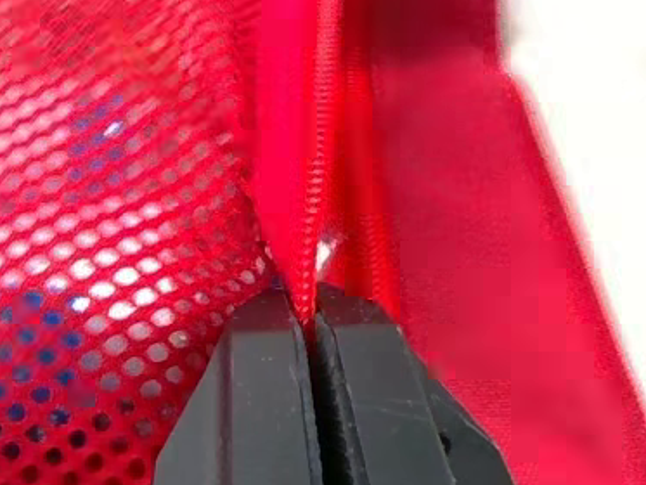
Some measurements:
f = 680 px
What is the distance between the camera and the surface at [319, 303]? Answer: 83 mm.
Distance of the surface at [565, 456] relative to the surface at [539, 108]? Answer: 70 mm.
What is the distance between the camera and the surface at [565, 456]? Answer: 98 mm.
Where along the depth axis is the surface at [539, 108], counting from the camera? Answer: 139 mm.
